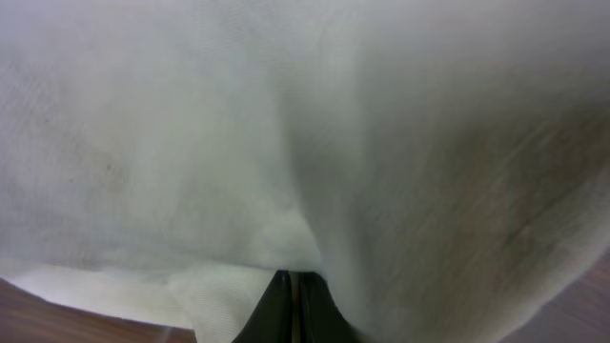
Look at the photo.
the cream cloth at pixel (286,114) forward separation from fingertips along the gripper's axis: 3.9 centimetres
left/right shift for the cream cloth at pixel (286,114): 0.6 centimetres to the left
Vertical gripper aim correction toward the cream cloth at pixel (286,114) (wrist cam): up
